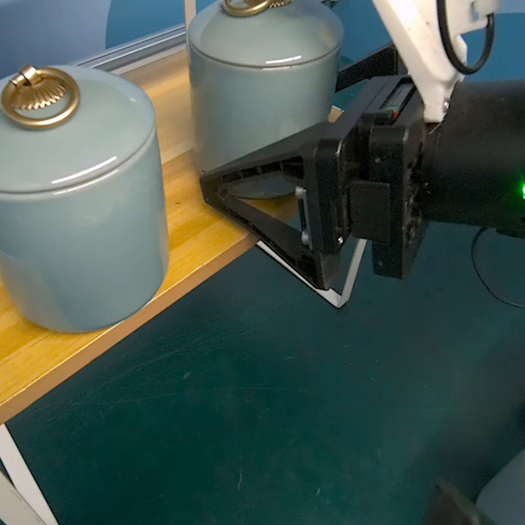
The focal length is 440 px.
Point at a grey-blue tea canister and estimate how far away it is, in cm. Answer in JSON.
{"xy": [50, 147], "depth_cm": 13.8}
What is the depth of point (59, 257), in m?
0.151
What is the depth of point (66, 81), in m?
0.147
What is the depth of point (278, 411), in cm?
32.7
